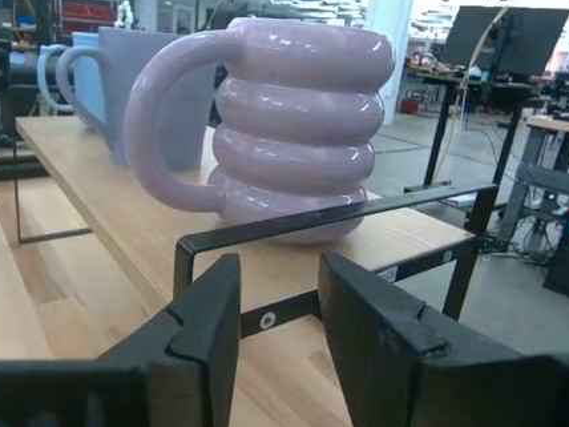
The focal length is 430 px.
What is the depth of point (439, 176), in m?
3.353
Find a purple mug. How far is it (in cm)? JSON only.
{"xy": [299, 105], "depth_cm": 19.5}
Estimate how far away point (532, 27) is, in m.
2.448
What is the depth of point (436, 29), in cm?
497.4
